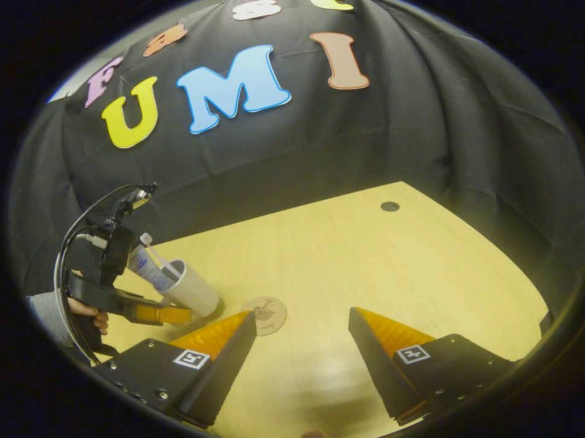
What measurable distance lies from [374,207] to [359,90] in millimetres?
455

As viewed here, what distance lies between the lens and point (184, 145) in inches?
22.99

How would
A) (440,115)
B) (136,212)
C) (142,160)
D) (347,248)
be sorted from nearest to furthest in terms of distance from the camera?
(347,248) → (440,115) → (142,160) → (136,212)

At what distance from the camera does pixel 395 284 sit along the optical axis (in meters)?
0.285

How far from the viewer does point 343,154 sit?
2.042 ft

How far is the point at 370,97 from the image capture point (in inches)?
19.94

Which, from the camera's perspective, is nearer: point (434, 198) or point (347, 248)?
point (347, 248)

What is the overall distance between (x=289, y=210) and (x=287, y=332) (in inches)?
17.21

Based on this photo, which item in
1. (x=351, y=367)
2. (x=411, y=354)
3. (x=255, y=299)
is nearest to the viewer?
(x=411, y=354)

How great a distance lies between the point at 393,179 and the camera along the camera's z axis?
0.664m

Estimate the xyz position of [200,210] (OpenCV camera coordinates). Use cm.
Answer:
(-36.2, -3.8, 70.7)

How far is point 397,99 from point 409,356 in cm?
76.2

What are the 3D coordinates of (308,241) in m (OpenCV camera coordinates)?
(0.037, 0.062, 0.460)

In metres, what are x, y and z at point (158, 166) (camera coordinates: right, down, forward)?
(-0.522, -0.232, 0.603)

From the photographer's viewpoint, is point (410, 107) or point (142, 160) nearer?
point (410, 107)

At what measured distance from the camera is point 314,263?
0.389m

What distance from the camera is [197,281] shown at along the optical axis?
10.59 inches

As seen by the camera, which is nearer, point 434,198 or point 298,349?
point 298,349

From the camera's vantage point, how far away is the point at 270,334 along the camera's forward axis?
258mm

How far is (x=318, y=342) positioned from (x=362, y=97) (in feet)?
2.467

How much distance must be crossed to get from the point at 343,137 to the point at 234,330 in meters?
0.658

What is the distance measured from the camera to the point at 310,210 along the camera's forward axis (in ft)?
1.953

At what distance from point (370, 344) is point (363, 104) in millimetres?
710
